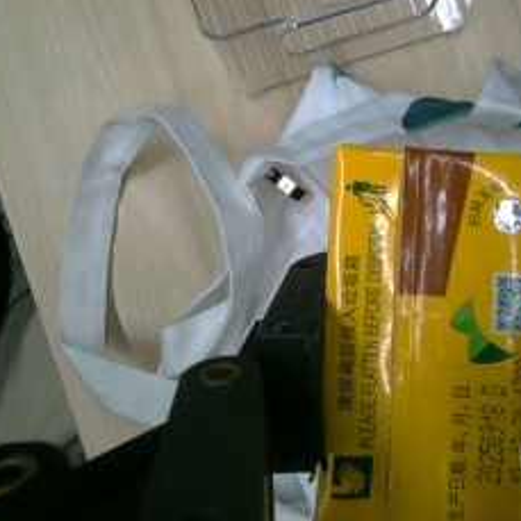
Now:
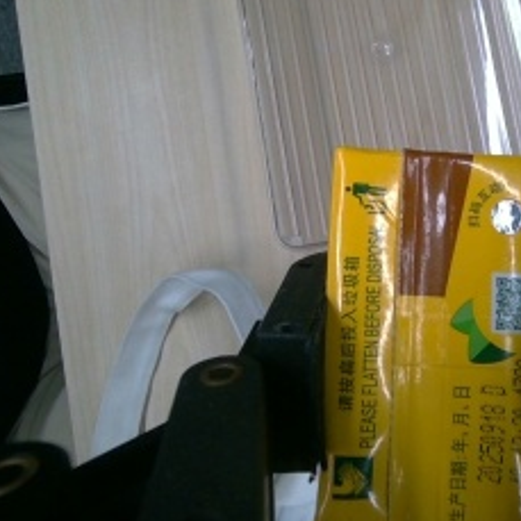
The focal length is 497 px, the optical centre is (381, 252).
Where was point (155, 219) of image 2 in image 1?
[87, 84]
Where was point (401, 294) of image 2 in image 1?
moved
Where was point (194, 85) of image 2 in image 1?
out of view
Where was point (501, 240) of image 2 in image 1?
moved
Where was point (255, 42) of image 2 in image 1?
out of view
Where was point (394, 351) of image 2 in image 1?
moved
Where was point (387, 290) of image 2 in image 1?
moved
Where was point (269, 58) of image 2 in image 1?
out of view
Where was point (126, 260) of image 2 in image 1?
[64, 130]
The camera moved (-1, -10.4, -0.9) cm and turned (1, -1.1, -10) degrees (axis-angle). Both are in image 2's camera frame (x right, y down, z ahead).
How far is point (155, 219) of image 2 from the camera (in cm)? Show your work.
Same point in image 1: (87, 84)
Lens distortion: small
With the camera's turn undone = (87, 84) rotated by (-1, 1.1, 10) degrees = (134, 49)
Shift in y = 49 - 219 = -170 px
Pixels from centre = 49 - 252 = -203 px
Depth = (focal length * move down - pixels from centre * move ahead) / shift = (497 * (-10.4) - (-203) * (-0.9)) / (-170) = (-5168.8 - 182.7) / (-170) = -5351.5 / (-170) = 31.5 cm
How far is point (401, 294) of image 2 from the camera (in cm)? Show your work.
Same point in image 1: it moved, so can't triangulate
Estimated depth: about 7.1 cm
